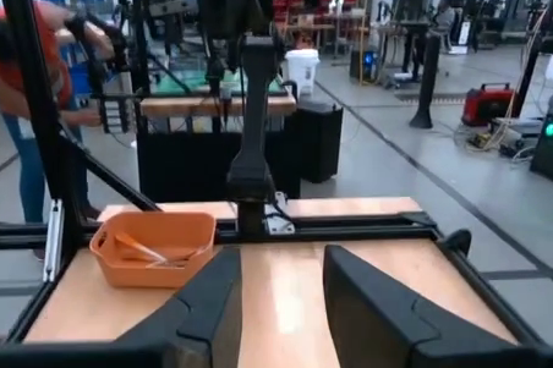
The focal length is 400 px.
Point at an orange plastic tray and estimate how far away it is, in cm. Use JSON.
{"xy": [174, 232], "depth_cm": 76.8}
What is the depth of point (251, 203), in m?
0.800
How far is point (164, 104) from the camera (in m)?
2.027
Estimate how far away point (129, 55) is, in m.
2.301
